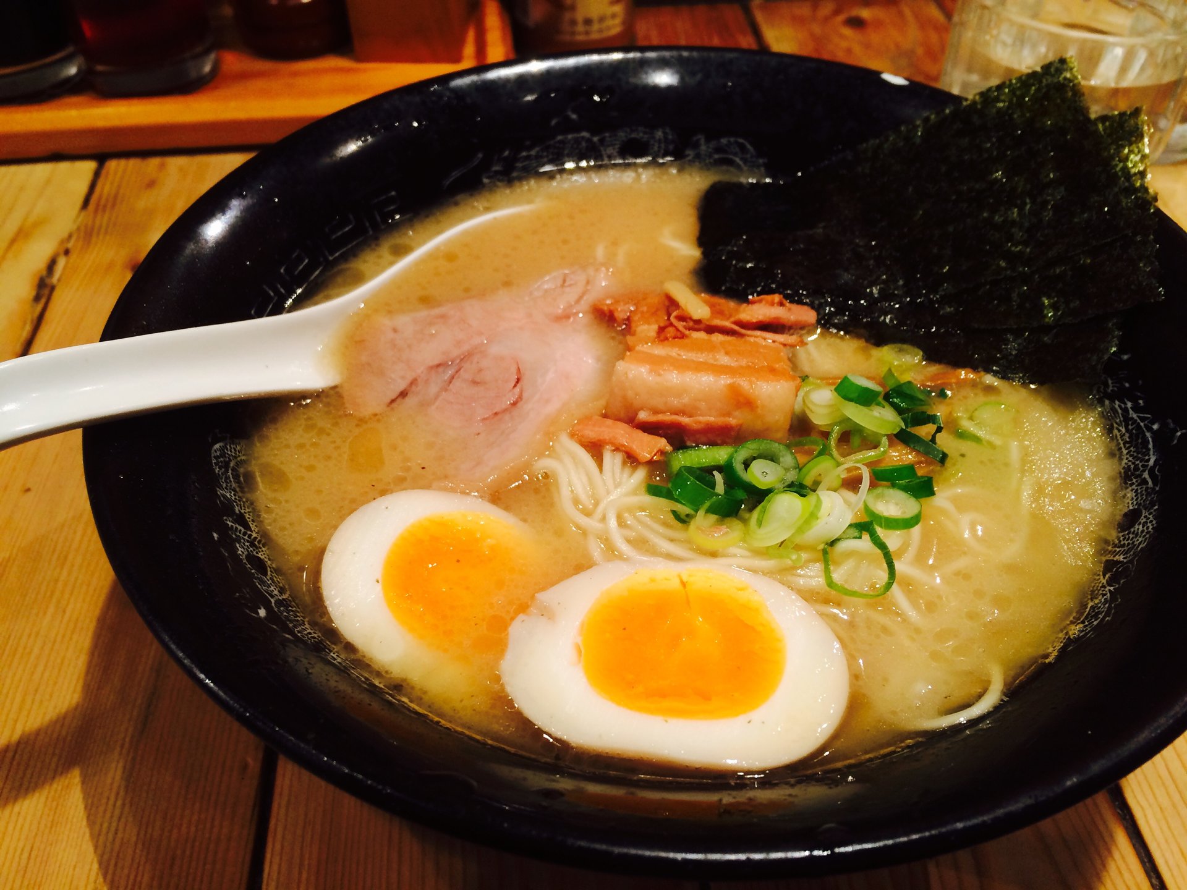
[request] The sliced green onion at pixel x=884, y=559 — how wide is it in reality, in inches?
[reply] 0.5 in.
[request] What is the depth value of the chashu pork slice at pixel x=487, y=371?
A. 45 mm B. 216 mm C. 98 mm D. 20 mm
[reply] B. 216 mm
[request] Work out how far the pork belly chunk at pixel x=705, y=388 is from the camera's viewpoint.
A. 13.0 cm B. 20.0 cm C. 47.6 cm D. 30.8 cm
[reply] B. 20.0 cm
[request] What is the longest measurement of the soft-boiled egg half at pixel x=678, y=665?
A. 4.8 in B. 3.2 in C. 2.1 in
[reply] C. 2.1 in
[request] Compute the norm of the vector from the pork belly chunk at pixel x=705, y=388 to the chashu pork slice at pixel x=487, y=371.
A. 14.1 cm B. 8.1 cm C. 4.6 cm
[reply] C. 4.6 cm
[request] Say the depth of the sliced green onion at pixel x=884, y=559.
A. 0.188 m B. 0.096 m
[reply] A. 0.188 m
